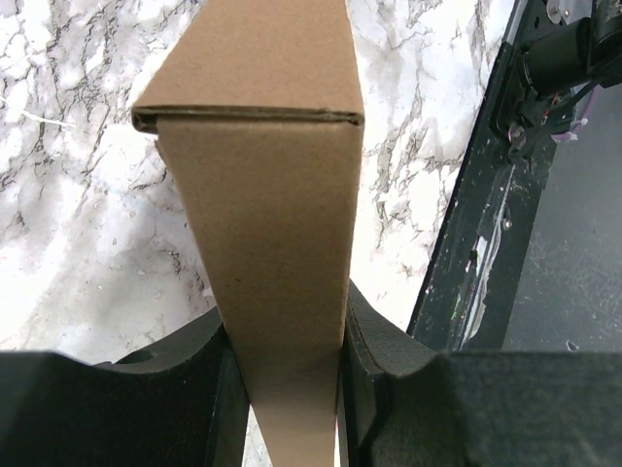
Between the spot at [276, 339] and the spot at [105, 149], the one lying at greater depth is the spot at [105, 149].
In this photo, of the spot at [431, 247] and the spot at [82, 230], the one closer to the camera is the spot at [82, 230].
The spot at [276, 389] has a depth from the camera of 4.4in.
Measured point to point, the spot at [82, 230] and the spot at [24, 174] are 1.6in apart.
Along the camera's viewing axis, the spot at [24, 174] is 8.1in out.
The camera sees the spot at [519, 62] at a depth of 16.4in.
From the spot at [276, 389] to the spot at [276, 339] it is 1.2in.
